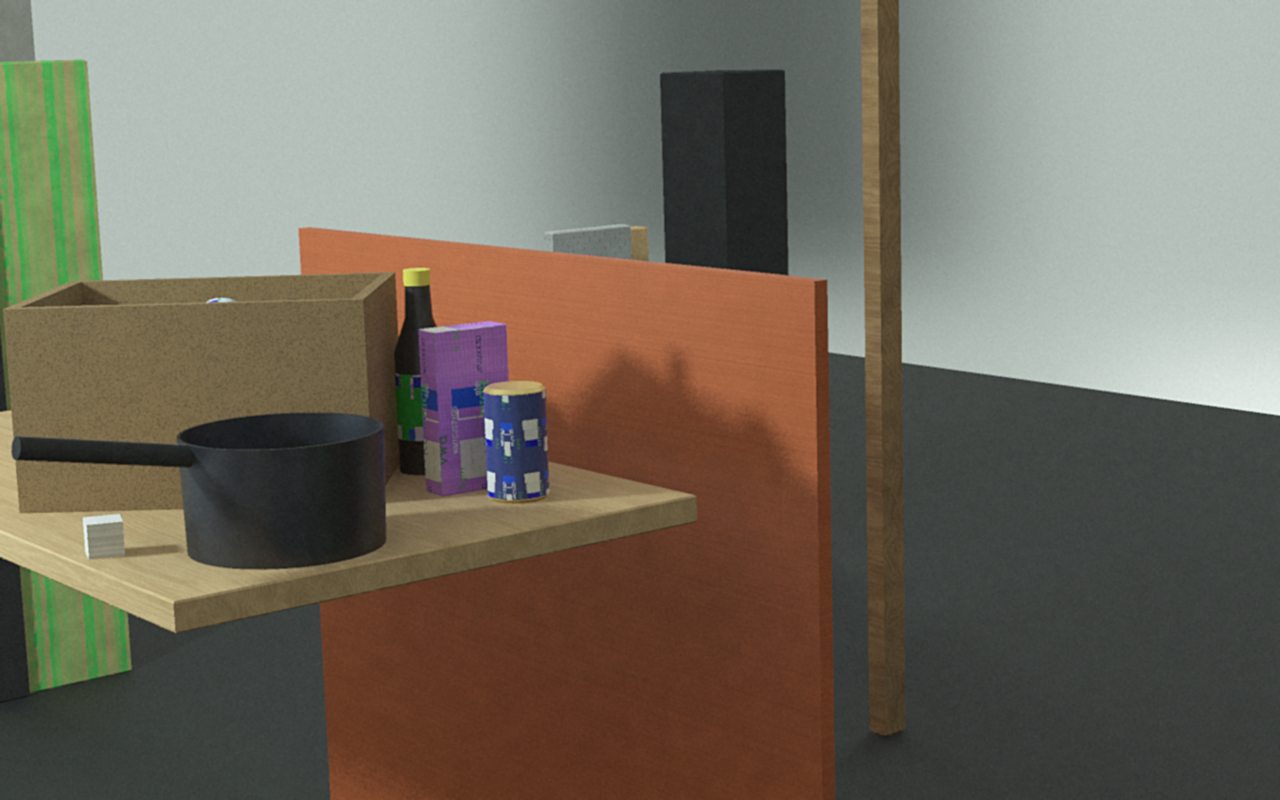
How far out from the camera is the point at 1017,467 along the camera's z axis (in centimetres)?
594.0

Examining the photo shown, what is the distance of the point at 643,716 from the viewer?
2.68 m

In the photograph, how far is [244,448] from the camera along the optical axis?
2.16m

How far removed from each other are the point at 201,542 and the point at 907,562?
308.7 centimetres

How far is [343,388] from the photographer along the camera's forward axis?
7.382ft

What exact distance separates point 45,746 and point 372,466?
2.01 m

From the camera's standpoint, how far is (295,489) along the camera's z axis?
6.535ft

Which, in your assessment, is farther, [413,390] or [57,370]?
[413,390]

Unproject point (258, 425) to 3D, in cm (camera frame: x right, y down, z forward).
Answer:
(-38.8, 2.6, 216.8)

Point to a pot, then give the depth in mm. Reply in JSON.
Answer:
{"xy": [261, 487], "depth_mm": 1987}

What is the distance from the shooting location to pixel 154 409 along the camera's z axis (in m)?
2.26

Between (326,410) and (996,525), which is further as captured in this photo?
(996,525)

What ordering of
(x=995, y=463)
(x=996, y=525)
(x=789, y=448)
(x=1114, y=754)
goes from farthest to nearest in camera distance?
1. (x=995, y=463)
2. (x=996, y=525)
3. (x=1114, y=754)
4. (x=789, y=448)

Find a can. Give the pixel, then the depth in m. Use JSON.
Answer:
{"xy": [516, 442], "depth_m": 2.239}

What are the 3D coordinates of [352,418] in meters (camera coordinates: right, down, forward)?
(-0.291, 0.019, 2.154)

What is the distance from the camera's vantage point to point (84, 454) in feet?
6.39

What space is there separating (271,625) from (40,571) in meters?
2.45

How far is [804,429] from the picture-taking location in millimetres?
2372

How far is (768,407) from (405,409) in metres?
0.41
